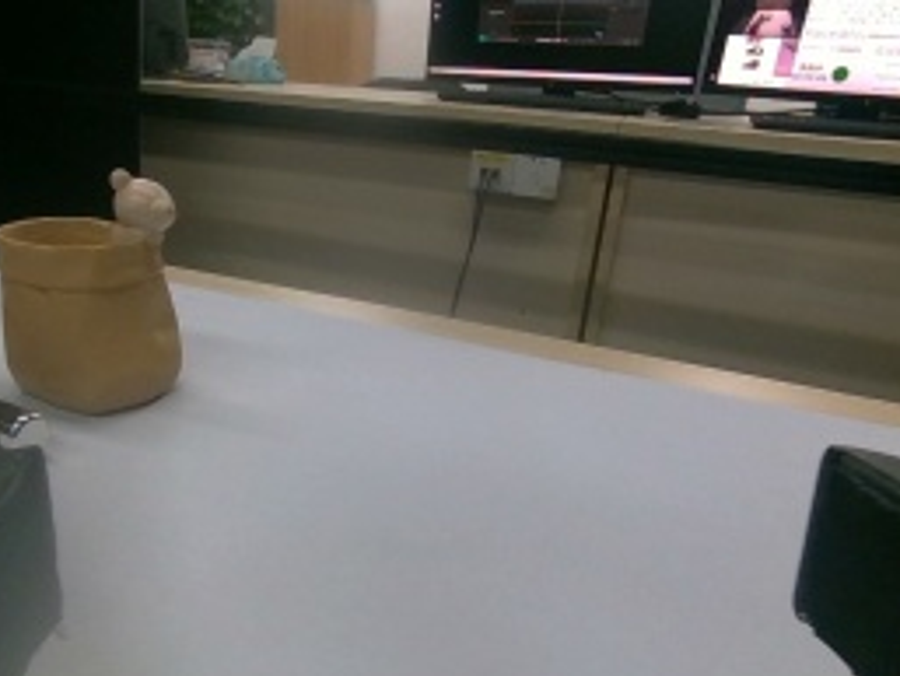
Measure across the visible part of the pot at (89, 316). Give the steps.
Real span ≈ 7.6 cm
Edge pixels: (0, 303), (167, 286)
Span in pixels = sqrt((167 - 0)^2 + (303 - 286)^2) = 168 px
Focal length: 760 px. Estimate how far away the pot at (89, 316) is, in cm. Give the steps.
Distance from the camera = focal length * real span / span in pixels = 760 * 7.6 / 168 = 34.4 cm
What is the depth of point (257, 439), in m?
0.34
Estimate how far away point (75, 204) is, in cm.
134.1
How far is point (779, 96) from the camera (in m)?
1.49
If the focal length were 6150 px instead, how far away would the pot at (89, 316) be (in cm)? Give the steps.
Distance from the camera = focal length * real span / span in pixels = 6150 * 7.6 / 168 = 278.2 cm
